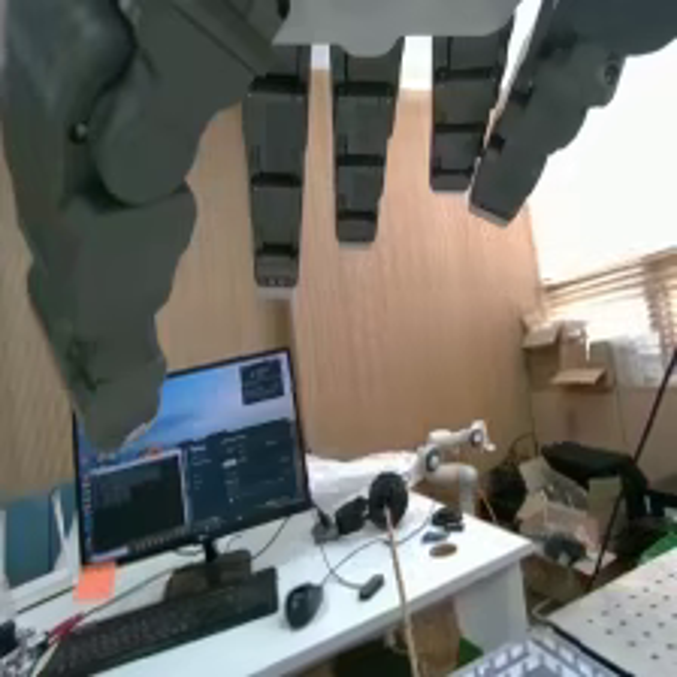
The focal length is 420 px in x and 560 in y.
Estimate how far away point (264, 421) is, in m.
1.080
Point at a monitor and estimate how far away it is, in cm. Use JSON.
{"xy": [197, 454], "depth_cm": 103.8}
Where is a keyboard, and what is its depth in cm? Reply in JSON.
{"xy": [167, 621], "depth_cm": 83.7}
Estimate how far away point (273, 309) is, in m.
2.878
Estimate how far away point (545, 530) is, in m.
2.254
